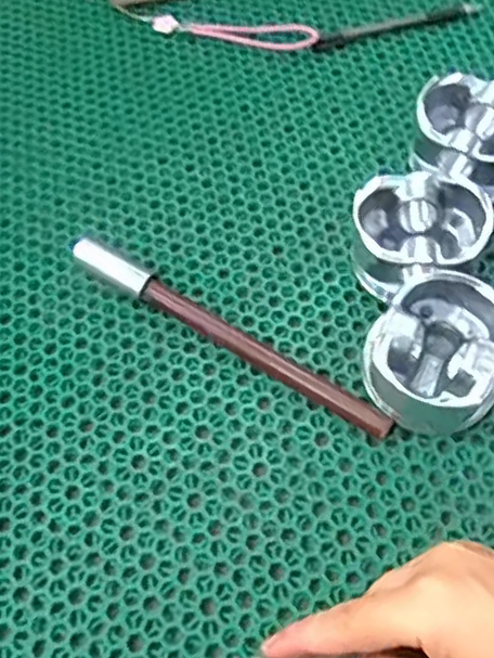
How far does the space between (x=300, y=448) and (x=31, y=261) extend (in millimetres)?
238

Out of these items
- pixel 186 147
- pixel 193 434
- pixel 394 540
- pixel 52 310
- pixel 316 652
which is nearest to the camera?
pixel 316 652

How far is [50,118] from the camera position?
57.9 centimetres

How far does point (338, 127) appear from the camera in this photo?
54.8 centimetres

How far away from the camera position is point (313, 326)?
46.5 cm

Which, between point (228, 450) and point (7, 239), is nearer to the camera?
point (228, 450)

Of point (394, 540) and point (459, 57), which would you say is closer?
point (394, 540)

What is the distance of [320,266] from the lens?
48.7cm

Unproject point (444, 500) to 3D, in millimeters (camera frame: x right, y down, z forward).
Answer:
(116, 100, 405)

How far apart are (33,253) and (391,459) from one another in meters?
0.292

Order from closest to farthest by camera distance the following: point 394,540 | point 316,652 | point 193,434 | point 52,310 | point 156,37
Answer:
point 316,652 < point 394,540 < point 193,434 < point 52,310 < point 156,37

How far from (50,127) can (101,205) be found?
99 millimetres

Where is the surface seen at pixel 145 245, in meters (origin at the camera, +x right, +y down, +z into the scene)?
(-0.073, -0.060, 0.507)

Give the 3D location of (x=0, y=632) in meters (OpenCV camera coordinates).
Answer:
(-0.136, 0.168, 0.392)

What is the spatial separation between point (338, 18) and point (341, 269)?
0.865 feet

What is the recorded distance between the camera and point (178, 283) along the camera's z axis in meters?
0.489

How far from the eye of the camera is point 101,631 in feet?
1.269

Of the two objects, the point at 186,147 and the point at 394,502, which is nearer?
the point at 394,502

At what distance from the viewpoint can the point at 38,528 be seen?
0.417 meters

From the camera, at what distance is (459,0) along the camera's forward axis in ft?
1.977

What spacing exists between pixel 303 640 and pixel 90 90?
466 millimetres

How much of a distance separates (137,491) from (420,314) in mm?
206

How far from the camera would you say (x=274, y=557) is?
39.8 centimetres
